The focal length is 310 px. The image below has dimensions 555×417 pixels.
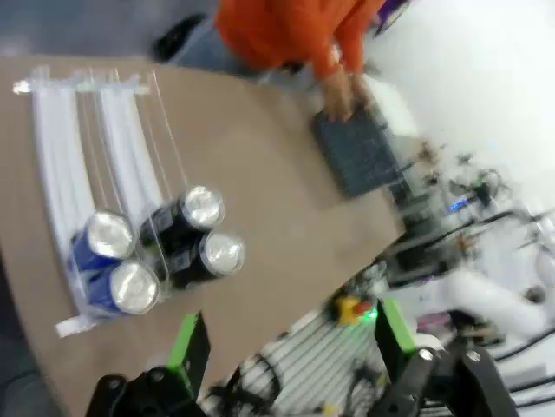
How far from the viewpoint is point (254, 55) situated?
800mm

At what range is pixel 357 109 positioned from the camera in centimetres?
87.6

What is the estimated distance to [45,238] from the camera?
32.5 cm

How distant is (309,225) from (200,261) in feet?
1.441

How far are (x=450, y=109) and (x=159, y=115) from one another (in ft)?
13.684

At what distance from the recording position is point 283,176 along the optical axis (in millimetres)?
739

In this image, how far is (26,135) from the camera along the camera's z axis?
1.100 ft

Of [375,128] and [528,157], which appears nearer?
[375,128]

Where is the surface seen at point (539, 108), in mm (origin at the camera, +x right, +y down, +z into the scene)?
(3313, -1332, 2826)

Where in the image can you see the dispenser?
(65, 140)

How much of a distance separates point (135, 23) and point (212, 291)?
1.666 metres

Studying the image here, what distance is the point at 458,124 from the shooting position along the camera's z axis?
360.0 cm

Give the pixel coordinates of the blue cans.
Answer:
[104, 261]

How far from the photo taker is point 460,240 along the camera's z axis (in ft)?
8.462

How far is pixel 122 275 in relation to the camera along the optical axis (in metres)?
0.262

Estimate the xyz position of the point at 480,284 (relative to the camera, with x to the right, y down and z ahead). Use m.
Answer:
(0.619, 0.216, 0.808)

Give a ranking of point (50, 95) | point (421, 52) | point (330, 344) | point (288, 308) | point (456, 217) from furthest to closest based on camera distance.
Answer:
1. point (421, 52)
2. point (456, 217)
3. point (330, 344)
4. point (288, 308)
5. point (50, 95)

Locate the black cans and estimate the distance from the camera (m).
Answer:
(195, 231), 0.350 m

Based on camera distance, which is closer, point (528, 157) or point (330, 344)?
point (330, 344)

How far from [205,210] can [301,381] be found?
22.76 inches
